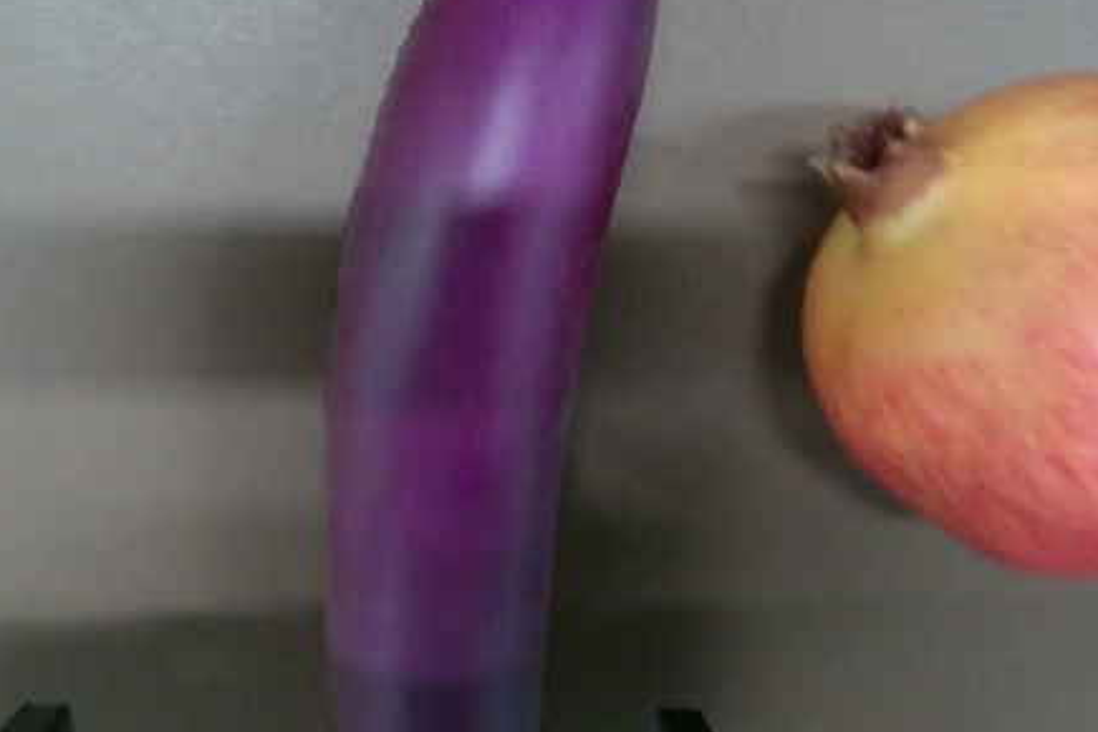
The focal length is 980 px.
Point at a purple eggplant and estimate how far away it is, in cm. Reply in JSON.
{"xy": [470, 374], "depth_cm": 14.3}
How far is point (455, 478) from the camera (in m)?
0.148
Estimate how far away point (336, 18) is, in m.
0.167
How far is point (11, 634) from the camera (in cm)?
18.4
